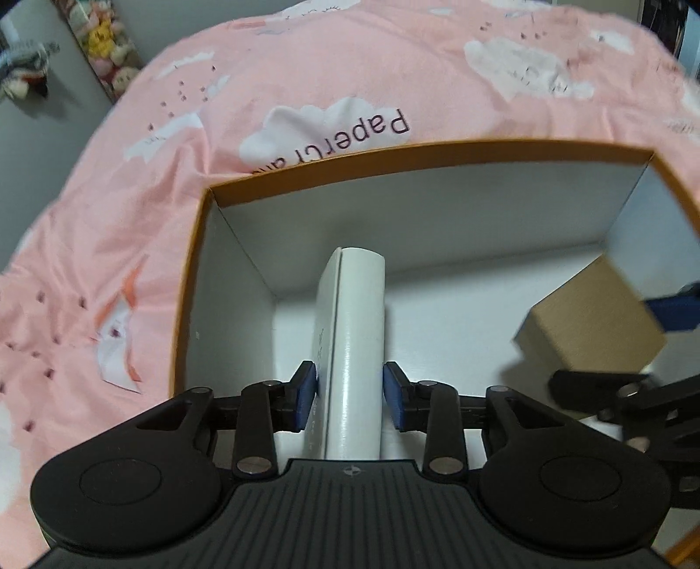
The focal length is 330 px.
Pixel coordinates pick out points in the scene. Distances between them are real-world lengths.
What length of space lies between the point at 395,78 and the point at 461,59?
0.132 metres

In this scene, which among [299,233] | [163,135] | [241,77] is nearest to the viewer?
[299,233]

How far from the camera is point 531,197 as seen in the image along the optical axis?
18.7 cm

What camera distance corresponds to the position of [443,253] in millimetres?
232

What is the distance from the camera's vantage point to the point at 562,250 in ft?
0.780

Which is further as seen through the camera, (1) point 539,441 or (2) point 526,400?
(2) point 526,400

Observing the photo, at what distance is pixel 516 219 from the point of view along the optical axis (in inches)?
8.08

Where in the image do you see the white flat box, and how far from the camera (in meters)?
[357,350], 0.149 meters

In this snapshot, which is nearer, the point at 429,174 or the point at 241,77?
the point at 429,174

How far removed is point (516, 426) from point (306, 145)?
0.294 m

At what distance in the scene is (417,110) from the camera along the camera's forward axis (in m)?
0.264

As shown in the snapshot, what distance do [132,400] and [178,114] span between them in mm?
480

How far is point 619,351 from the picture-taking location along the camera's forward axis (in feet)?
0.369

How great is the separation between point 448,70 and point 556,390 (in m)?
0.308

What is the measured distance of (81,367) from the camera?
0.710ft

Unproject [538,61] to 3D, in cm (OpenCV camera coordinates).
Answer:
(27.9, -35.2, 34.4)

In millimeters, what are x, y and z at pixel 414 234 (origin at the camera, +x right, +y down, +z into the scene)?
(40, -39, 212)

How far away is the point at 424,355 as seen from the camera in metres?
0.218
